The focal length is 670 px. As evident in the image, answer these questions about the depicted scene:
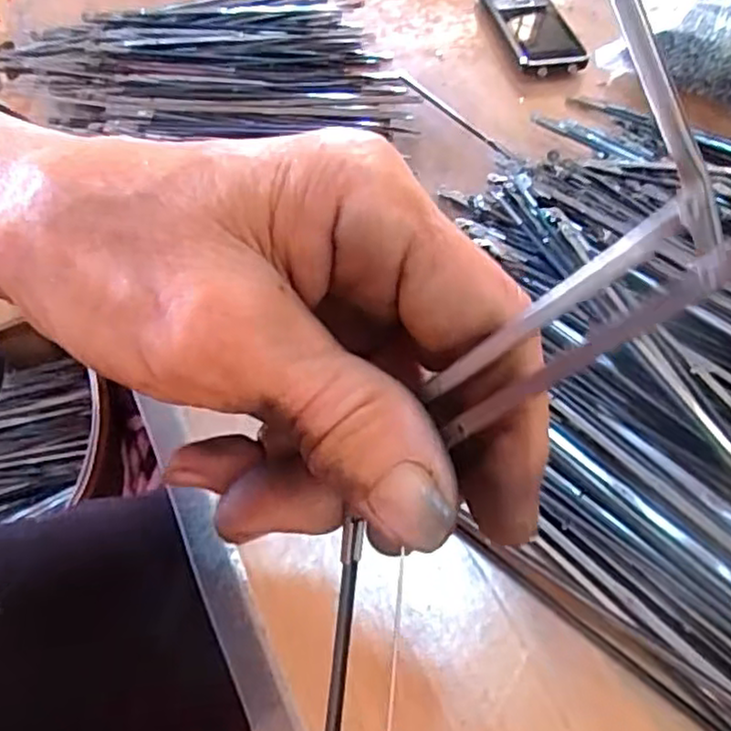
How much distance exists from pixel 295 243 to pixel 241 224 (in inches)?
0.41

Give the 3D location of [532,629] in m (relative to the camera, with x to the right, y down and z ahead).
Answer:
(0.065, 0.098, 0.277)

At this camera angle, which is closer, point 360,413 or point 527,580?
point 360,413

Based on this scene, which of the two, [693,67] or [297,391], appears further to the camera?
[693,67]

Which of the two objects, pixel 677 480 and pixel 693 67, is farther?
pixel 693 67

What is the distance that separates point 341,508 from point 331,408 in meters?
0.038

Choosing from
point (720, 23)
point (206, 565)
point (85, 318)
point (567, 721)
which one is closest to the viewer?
point (85, 318)

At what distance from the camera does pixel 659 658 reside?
26.8 cm

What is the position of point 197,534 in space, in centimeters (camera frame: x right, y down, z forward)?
(-6.7, 6.5, 29.6)

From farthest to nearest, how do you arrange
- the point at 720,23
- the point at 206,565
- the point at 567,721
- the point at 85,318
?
the point at 720,23
the point at 206,565
the point at 567,721
the point at 85,318

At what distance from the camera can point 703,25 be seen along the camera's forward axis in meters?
0.391

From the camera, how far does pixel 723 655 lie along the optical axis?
0.866 feet

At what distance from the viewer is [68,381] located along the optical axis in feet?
3.096

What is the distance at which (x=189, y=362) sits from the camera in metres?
0.120

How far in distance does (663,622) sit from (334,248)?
8.77 inches

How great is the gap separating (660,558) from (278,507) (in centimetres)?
19.0

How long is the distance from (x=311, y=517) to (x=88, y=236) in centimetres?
7.7

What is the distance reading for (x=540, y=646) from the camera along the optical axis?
0.275 meters

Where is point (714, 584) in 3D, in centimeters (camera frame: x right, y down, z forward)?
(13.6, 8.2, 27.2)

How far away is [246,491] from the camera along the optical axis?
0.158m

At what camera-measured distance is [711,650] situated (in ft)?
0.870

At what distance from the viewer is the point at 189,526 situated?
0.978ft
